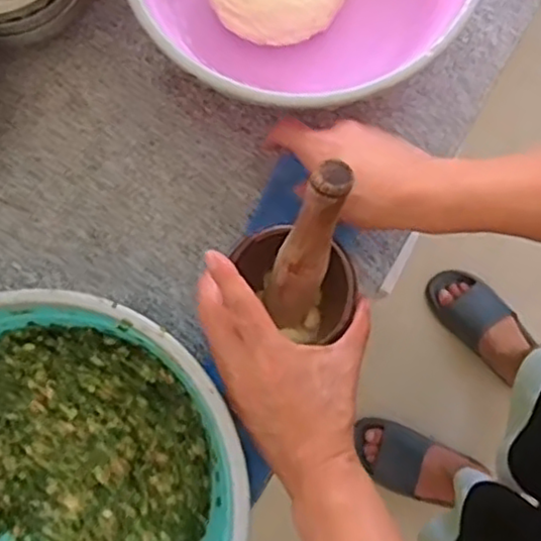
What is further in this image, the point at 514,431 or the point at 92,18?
the point at 514,431

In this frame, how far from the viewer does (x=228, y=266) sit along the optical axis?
474mm

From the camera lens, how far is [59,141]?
2.044 feet

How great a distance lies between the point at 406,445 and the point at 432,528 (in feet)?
1.420

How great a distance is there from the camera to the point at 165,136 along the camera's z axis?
0.621 metres

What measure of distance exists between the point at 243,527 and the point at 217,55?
1.279ft

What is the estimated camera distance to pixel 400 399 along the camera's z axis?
1371mm

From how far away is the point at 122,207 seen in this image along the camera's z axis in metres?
0.618

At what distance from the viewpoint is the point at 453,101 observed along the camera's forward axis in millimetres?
620

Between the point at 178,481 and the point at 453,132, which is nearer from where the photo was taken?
the point at 178,481

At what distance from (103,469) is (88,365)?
0.256ft

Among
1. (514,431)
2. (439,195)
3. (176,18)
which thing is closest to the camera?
(439,195)

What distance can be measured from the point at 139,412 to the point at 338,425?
0.542ft

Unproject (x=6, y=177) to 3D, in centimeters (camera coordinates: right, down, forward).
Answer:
(-23.6, -8.5, 62.1)

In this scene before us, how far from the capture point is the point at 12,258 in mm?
613

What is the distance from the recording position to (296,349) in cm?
47.8

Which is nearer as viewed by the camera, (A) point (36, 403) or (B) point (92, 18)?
(A) point (36, 403)

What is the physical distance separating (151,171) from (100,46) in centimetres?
13.1

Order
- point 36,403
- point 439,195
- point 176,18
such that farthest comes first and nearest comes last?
point 176,18 > point 36,403 > point 439,195

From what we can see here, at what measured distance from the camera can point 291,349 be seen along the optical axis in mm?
476

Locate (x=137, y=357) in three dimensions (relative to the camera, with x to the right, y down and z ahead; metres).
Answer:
(-0.104, 0.067, 0.559)

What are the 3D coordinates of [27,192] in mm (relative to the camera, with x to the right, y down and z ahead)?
(-216, -71, 619)

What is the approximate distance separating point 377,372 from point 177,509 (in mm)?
874
